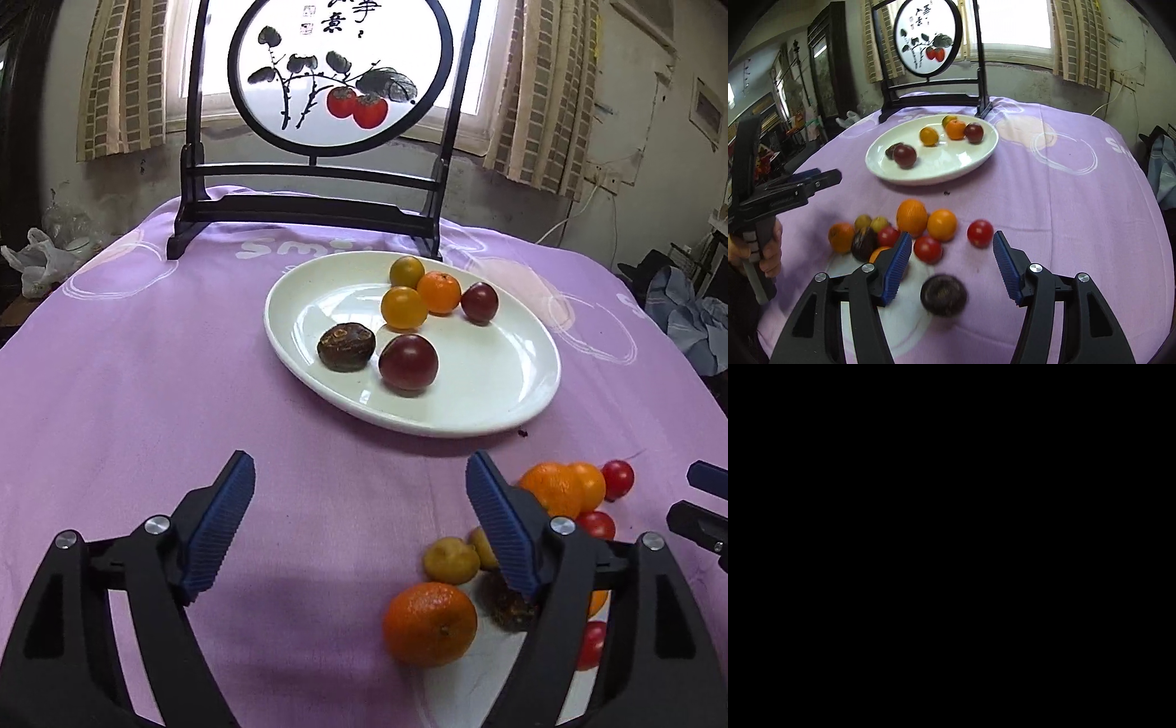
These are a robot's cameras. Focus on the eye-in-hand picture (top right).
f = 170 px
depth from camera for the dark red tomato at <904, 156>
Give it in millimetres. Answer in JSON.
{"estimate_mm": 274}
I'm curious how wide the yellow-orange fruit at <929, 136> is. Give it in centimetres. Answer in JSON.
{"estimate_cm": 3.8}
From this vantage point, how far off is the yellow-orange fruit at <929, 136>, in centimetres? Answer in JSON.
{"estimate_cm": 32.3}
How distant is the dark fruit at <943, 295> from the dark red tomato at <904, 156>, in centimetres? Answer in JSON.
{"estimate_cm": 22.0}
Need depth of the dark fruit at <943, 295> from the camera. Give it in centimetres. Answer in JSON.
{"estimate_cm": 12.6}
